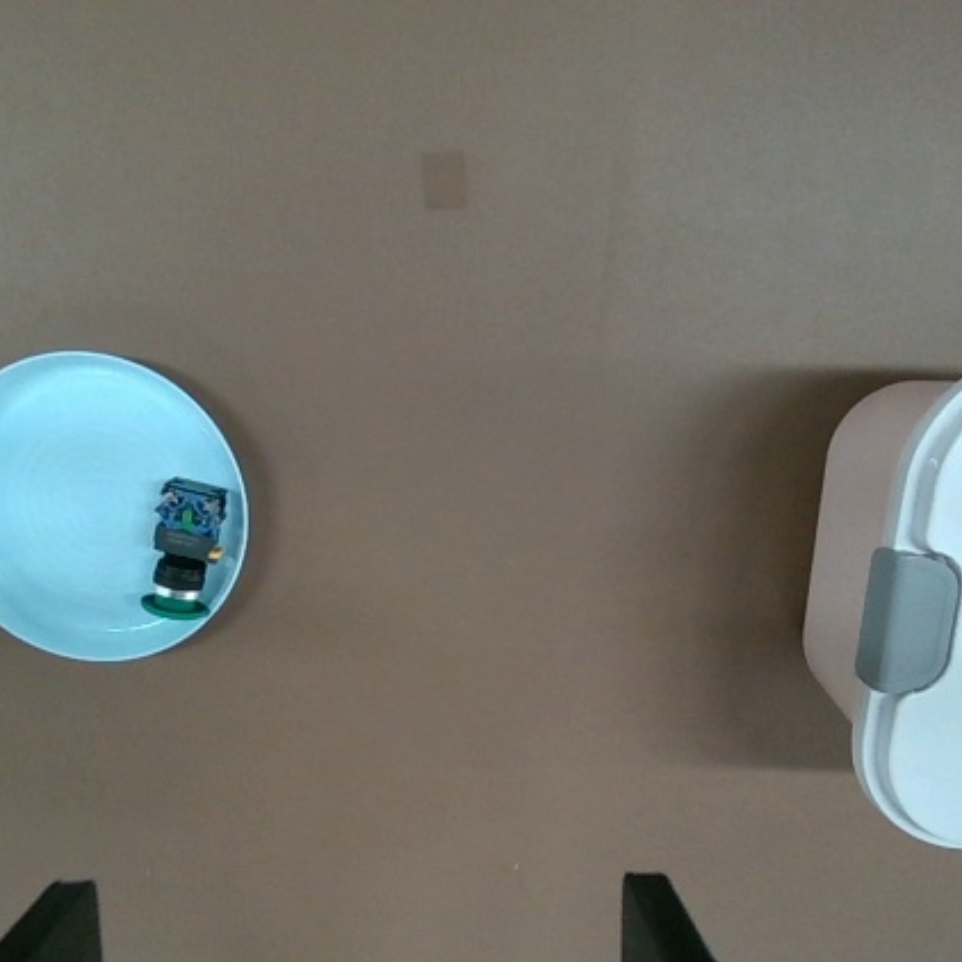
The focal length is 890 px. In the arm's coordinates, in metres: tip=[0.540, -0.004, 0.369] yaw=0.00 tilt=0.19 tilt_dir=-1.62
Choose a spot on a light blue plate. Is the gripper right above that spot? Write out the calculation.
Light blue plate: at (58, 454)
Where the gripper would land: (409, 485)
Gap right in the picture ~ -0.208 m
Gap up in the picture ~ 0.023 m
Picture right, in the arm's axes = (cos(yaw), sin(yaw)) = (cos(0.00), sin(0.00)) = (1.000, 0.000)
Picture up, in the arm's axes = (-sin(yaw), cos(yaw)) = (0.000, 1.000)
Move = gap right * picture right + gap up * picture up = -0.208 * (1.000, 0.000) + 0.023 * (0.000, 1.000) = (-0.208, 0.023) m
Goal = tip + move = (0.540, -0.004) + (-0.208, 0.023) = (0.332, 0.019) m
Length of the move = sqrt((-0.208)**2 + 0.023**2) = 0.209 m
Lined up (within 0.02 m)? 0.209 >= 0.02, so no
